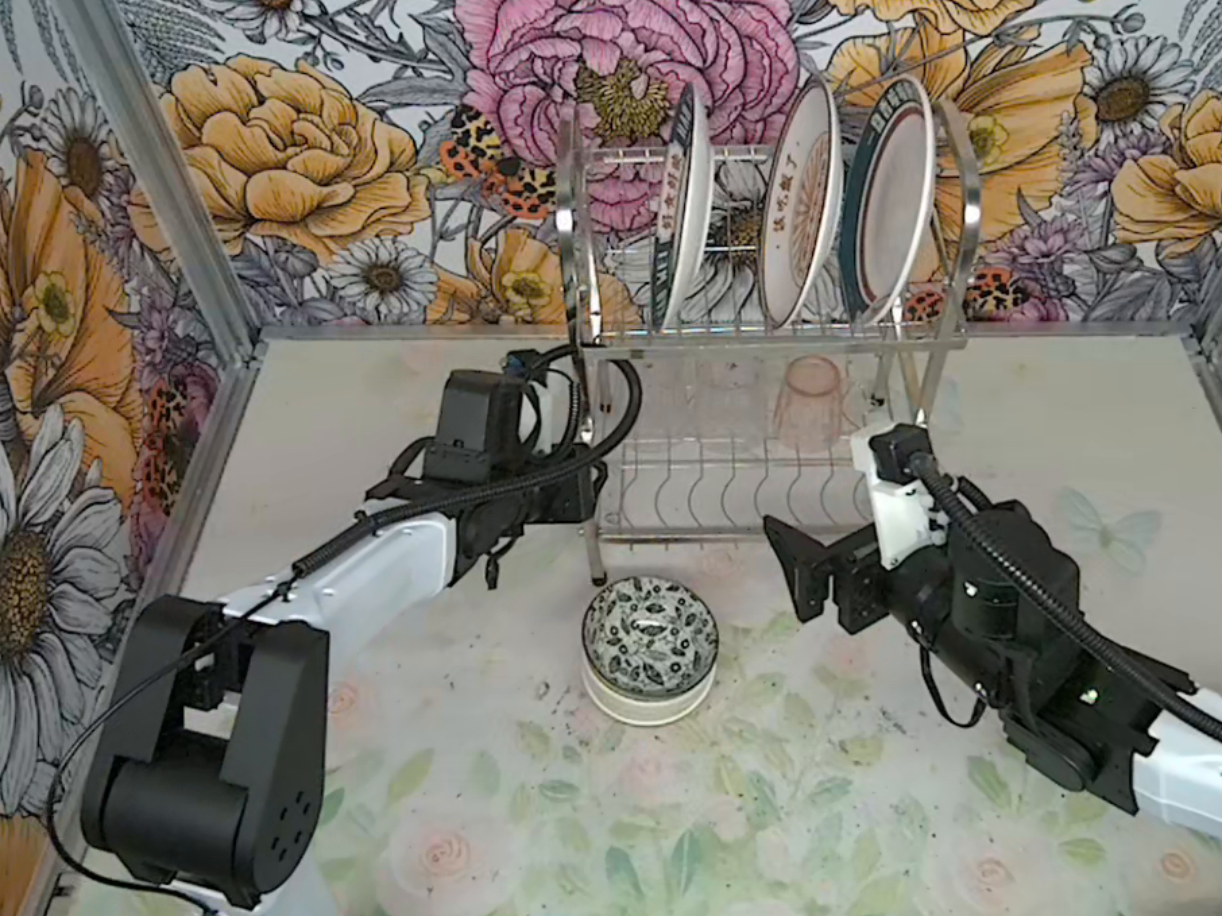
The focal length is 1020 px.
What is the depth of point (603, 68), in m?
1.03
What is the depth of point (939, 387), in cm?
92.1
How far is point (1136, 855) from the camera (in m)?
0.85
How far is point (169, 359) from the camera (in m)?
1.14
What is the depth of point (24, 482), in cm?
87.9
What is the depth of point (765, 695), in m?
0.94
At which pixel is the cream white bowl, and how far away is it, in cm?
(673, 707), 85.4 cm
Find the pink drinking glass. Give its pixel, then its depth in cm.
(807, 405), 102.6 cm
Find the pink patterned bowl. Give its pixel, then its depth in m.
(646, 634), 0.924 m
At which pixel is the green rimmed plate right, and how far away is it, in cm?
(893, 189), 90.6 cm
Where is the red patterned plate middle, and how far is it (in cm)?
(792, 190), 90.2 cm
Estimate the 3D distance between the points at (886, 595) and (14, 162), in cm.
80.4
